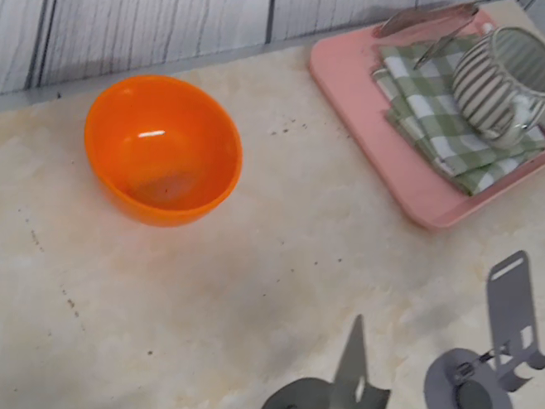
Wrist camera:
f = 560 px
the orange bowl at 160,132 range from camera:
423 mm
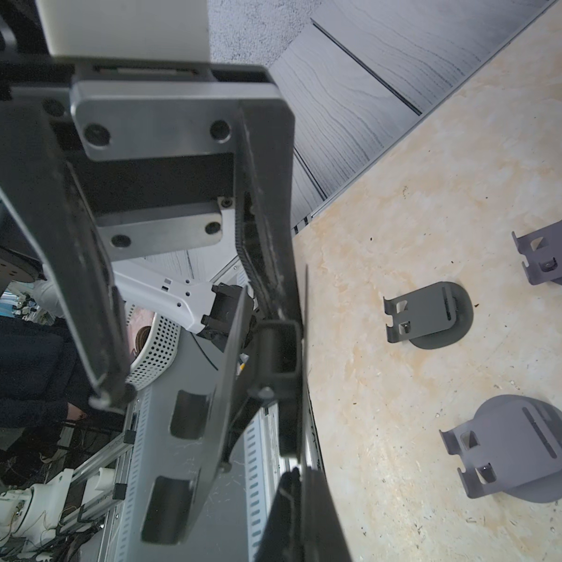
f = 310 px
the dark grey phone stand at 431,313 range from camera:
371 mm
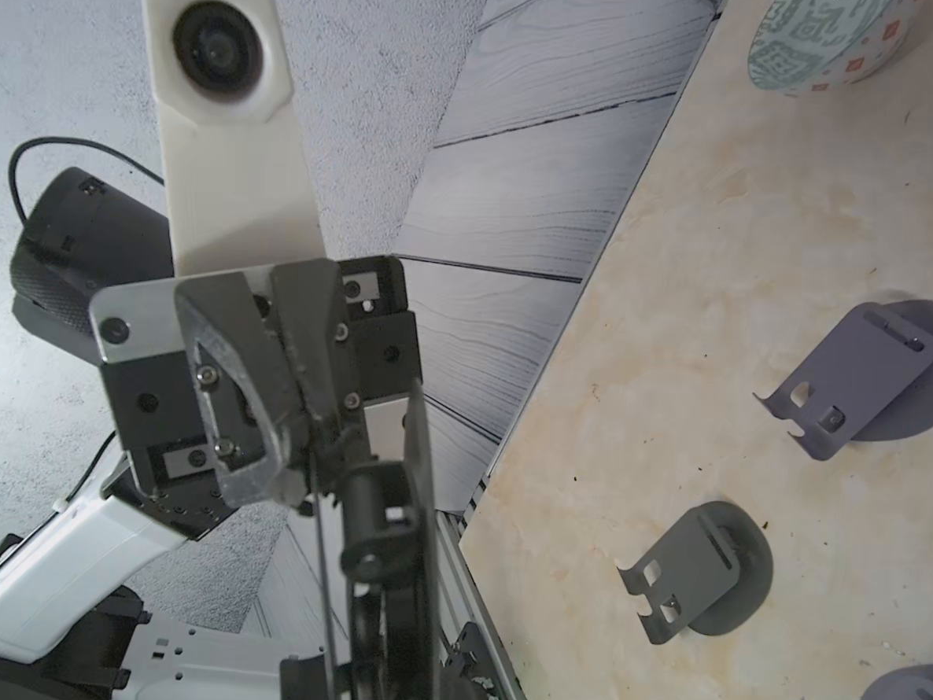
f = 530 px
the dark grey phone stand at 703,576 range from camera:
351 mm
